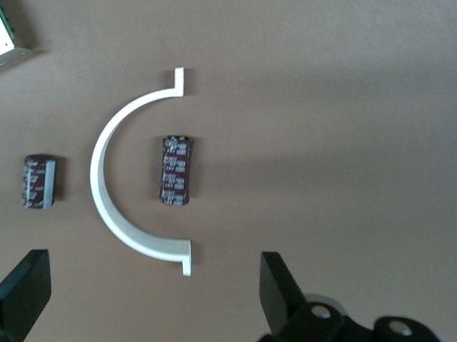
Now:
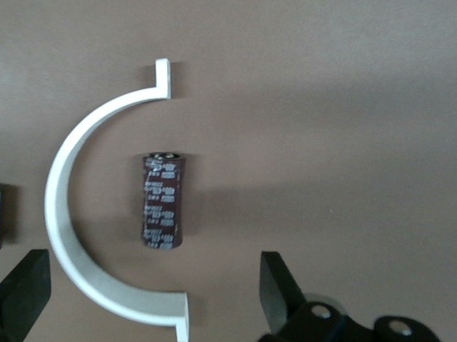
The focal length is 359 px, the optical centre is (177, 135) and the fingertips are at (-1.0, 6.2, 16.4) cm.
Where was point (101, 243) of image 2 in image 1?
[128, 201]
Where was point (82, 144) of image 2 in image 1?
[116, 129]
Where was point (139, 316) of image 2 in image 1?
[155, 254]
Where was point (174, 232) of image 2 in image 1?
[184, 194]
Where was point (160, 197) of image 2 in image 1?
[175, 168]
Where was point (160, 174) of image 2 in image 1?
[175, 151]
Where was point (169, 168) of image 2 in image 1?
[182, 147]
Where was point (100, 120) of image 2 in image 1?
[130, 112]
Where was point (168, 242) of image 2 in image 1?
[179, 201]
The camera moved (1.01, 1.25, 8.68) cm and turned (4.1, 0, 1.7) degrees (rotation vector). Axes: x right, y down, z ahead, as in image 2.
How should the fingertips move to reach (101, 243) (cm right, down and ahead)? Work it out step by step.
Same point in image 1: (128, 201)
Lens distortion: small
Corrected for the turn = (128, 201) rotated by (-4.1, 0, -1.7) degrees = (130, 229)
Disparity in x = 130 − 101 = 29 px
Pixels from centre = 130 − 177 = -47 px
Depth = (focal length × move right − pixels from centre × move ahead) / disparity = (359 × 1.01 − (-47) × 8.68) / 29 = (362.59 − (-407.96)) / 29 = 770.55 / 29 = 26.6 cm
Right of the camera = (x − centre x) × depth / focal length = (101 − 177) × 26.6 / 359 = -5.6 cm
Down from the camera = (y − centre y) × depth / focal length = (243 − 135) × 26.6 / 359 = 8.0 cm
Offset = (right, down, depth) − fingertips = (-5.6, 8.0, 26.6) − (-1.0, 6.2, 16.4) = (-4.6, 1.8, 10.2) cm
Between the fingers? no
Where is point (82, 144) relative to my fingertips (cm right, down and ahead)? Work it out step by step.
Same point in image 1: (116, 129)
Lens distortion: small
Corrected for the turn = (116, 129) rotated by (-4.1, 0, -1.7) degrees = (116, 157)
Disparity in x = 116 − 82 = 34 px
Pixels from centre = 116 − 177 = -61 px
Depth = (focal length × move right − pixels from centre × move ahead) / disparity = (359 × 1.01 − (-61) × 8.68) / 34 = (362.59 − (-529.48)) / 34 = 892.07 / 34 = 26.2 cm
Right of the camera = (x − centre x) × depth / focal length = (82 − 177) × 26.2 / 359 = -6.9 cm
Down from the camera = (y − centre y) × depth / focal length = (144 − 135) × 26.2 / 359 = 0.7 cm
Offset = (right, down, depth) − fingertips = (-6.9, 0.7, 26.2) − (-1.0, 6.2, 16.4) = (-5.9, -5.5, 9.8) cm
Between the fingers? no
